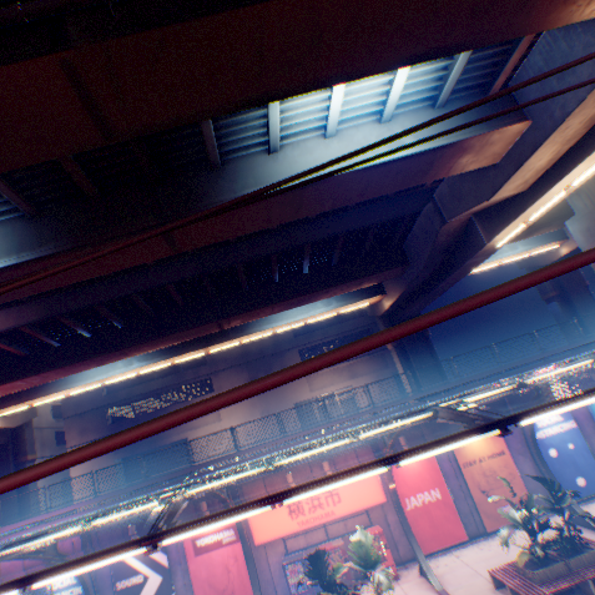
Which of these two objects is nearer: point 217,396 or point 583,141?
point 217,396

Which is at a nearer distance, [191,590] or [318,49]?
[318,49]

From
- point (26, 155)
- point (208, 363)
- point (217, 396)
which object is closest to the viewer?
point (217, 396)

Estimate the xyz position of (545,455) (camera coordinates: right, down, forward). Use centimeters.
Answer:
(1228, 790, 2099)

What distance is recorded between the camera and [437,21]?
778cm

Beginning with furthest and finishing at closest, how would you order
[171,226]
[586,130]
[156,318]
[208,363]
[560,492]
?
[208,363], [156,318], [560,492], [586,130], [171,226]

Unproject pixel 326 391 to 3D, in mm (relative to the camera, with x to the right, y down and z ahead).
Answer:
(2802, 9684, 41798)

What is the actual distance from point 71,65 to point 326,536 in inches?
819

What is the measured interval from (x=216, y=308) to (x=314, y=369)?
2123cm

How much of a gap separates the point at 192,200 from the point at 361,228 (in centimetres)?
1069

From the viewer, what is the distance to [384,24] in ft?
24.3

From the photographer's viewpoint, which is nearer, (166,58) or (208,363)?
(166,58)

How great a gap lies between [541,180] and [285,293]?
12595 millimetres

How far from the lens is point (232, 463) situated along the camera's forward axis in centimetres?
1384

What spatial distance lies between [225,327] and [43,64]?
18.2 meters

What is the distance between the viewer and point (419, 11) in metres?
7.43

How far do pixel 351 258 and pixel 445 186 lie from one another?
687cm

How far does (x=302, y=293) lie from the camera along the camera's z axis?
22.3 meters

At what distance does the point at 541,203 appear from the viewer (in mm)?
15633

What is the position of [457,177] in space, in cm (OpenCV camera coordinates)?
(638, -486, 1667)

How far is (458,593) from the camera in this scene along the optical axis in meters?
15.7

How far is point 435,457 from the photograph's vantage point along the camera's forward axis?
20695 mm

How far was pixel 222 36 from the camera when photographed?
6.48m
